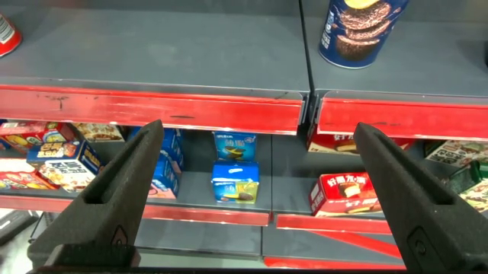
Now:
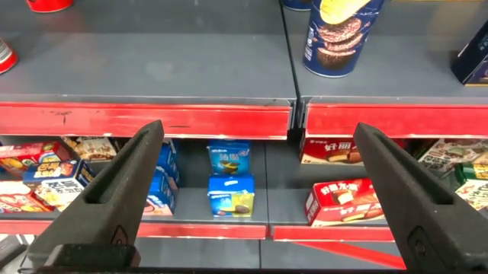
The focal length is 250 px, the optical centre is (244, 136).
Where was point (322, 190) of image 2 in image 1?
[329, 182]
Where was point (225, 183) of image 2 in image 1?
[229, 171]
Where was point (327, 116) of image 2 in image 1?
[343, 112]
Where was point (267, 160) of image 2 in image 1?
[273, 146]
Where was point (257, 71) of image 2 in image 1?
[268, 59]
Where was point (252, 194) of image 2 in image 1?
[257, 183]
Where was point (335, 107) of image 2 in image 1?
[352, 103]
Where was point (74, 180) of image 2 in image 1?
[77, 161]
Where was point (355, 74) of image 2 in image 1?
[377, 65]
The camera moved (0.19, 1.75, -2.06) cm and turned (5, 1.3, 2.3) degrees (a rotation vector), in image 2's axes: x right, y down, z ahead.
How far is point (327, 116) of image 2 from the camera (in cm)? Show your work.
Match in image 1: (343, 112)
Lens distortion: small
Without the rotation = (343, 112) rotated by (-5, -1.3, -2.3) degrees = (335, 130)
Disparity in y = 130 − 116 = 14 px
Pixels from centre = 130 − 136 = -6 px
Depth = (focal length × move down − pixels from centre × move ahead) ÷ disparity = (250 × 1.75 − (-6) × (-2.06)) ÷ 14 = (437.5 − 12.36) ÷ 14 = 425.14 ÷ 14 = 30.4 cm
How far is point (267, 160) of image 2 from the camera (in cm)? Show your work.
Match in image 1: (273, 146)
Lens distortion: small
Without the rotation = (273, 146) rotated by (-5, -1.3, -2.3) degrees = (268, 167)
Disparity in y = 167 − 160 = 7 px, too small to triangulate
Depth ≈ 69.9 cm
